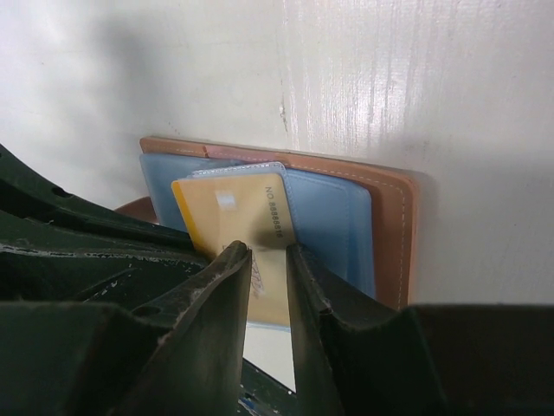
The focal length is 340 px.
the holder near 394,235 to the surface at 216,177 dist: 7.6 cm
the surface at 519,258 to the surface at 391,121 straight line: 5.5 cm
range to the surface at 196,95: 15.6 cm
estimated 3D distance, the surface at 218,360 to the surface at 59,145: 30.6 cm
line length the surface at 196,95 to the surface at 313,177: 7.1 cm
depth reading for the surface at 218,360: 6.6 cm
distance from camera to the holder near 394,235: 11.9 cm
